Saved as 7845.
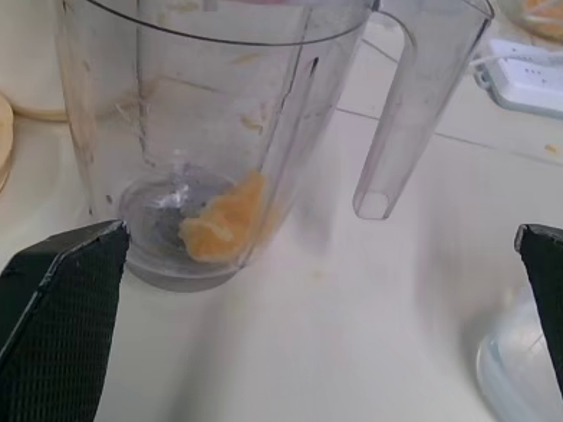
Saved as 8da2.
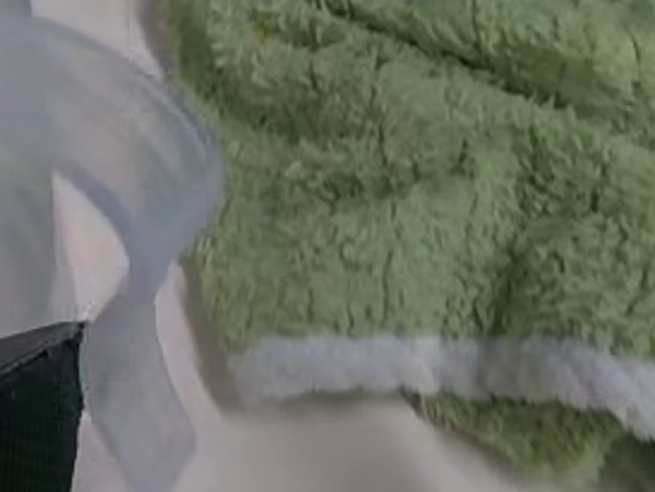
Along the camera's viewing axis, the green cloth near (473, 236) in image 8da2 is 17.0 cm out.
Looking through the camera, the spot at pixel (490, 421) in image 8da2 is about 16.6 cm away.
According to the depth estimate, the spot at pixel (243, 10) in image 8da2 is 19.9 cm from the camera.
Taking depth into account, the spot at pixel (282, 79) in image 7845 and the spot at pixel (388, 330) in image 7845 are 16.2 cm apart.
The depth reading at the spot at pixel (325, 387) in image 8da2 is 16.2 cm.
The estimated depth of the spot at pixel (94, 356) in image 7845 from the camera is 8.1 cm.
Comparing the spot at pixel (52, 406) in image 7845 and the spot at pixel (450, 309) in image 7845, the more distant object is the spot at pixel (450, 309) in image 7845.
